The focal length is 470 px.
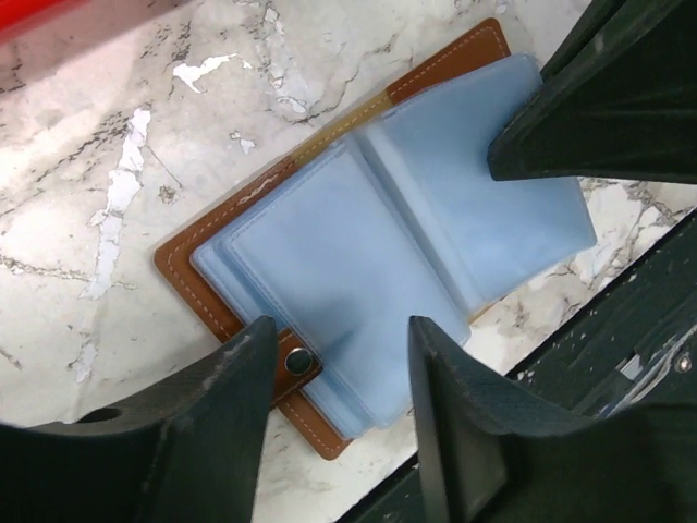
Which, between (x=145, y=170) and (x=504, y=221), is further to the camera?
(x=504, y=221)

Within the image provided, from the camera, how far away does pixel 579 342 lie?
246mm

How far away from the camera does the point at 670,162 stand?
0.139 metres

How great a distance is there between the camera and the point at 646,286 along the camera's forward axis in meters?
0.264

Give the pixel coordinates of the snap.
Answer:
[300,361]

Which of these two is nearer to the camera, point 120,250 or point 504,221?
point 120,250

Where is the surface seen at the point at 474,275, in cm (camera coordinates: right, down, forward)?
(5.0, 0.5, 18.7)

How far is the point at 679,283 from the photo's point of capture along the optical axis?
276 millimetres

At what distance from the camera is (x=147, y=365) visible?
0.157 m

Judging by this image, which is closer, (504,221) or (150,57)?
(150,57)

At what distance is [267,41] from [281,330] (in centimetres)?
9.7

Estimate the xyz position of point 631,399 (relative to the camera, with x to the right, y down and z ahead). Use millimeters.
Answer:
(166, 81, 267)

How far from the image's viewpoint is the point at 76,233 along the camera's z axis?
0.144 m

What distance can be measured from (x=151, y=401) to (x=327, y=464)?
0.126m

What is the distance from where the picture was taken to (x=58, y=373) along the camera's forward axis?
14.6 centimetres

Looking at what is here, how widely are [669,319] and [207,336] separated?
0.267 meters

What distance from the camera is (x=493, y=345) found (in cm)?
22.0

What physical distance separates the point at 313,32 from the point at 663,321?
25.7 centimetres
